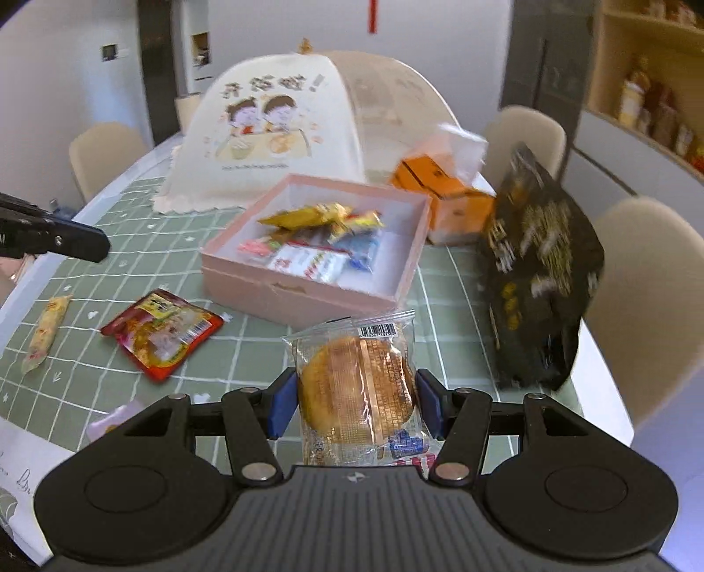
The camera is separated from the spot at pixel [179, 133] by 90.1 centimeters.
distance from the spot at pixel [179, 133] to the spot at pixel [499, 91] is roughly 184.1 centimeters
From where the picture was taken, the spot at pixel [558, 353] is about 23.3 centimeters away.
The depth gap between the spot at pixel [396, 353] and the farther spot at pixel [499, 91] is 150.0 centimeters.
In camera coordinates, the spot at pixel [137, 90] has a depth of 216.6 centimeters.
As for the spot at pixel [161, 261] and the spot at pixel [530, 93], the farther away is the spot at pixel [530, 93].
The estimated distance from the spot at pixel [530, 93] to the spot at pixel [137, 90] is 329.6 centimeters.
